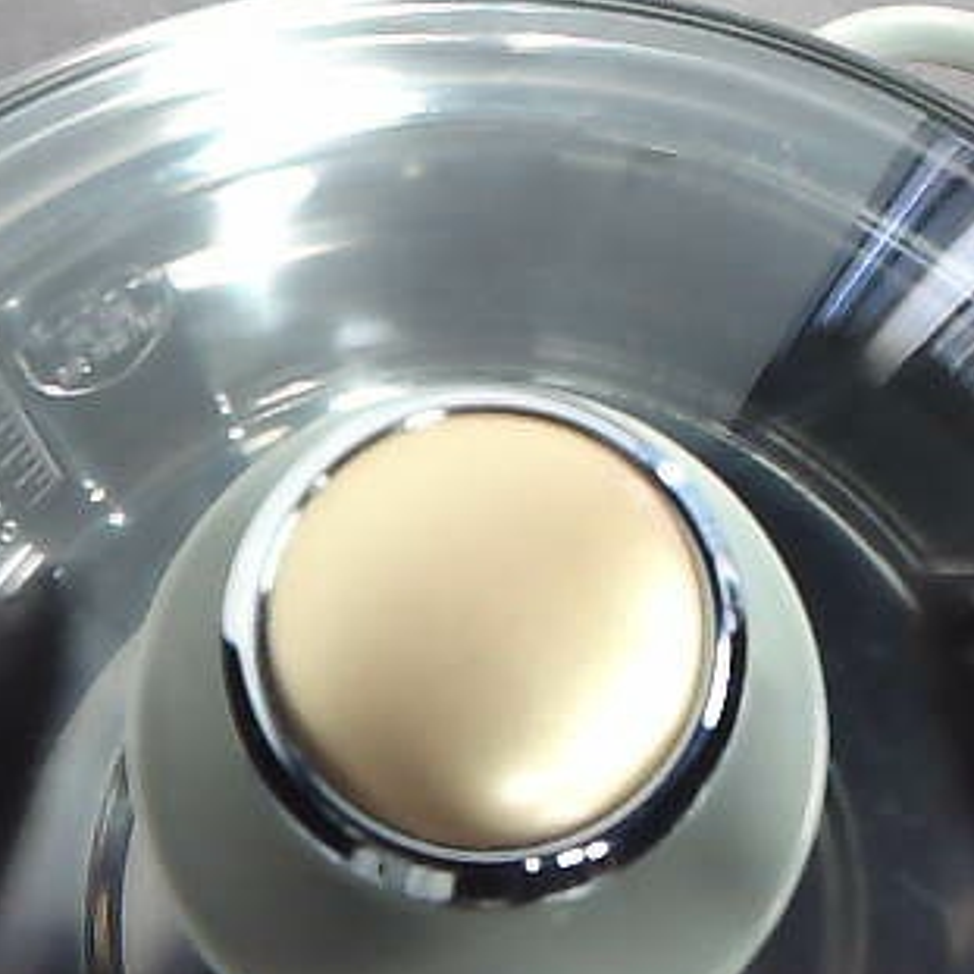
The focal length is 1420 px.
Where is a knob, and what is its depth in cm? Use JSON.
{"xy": [487, 662], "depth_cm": 12.4}
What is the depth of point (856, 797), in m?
0.235
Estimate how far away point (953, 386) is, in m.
0.223
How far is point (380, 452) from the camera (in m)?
0.133
